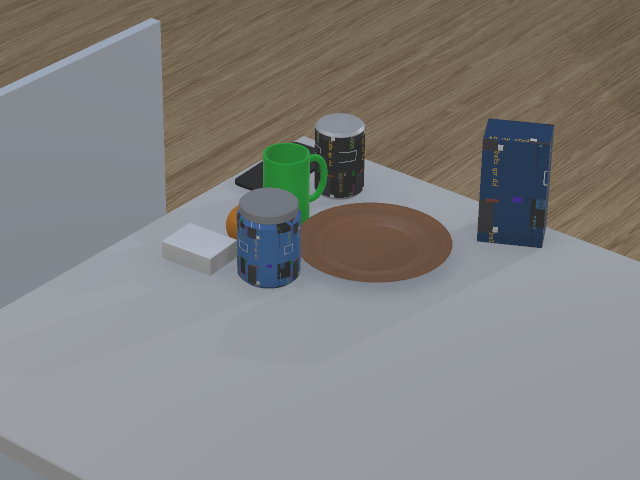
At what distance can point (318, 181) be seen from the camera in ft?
9.72

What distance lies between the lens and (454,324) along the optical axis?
8.768ft

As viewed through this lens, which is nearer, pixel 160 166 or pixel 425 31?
pixel 160 166

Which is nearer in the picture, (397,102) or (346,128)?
(346,128)

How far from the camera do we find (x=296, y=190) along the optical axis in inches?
111.96

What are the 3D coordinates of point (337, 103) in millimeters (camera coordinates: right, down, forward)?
(41, -322, 4716)

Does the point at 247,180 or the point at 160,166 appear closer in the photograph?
the point at 247,180

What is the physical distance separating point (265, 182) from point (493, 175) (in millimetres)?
325

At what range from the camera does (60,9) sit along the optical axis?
5.17 m

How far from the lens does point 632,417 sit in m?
2.49

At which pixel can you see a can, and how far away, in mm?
(340,154), 2921 mm

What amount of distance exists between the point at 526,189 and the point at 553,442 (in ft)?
1.58

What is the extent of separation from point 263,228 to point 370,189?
0.34 m

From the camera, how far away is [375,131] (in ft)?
15.07

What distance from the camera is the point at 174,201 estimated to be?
429.9 centimetres

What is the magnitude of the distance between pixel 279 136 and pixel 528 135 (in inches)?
71.73

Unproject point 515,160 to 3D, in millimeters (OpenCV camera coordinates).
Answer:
(273, -111, 2786)

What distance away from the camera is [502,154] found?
2.79m
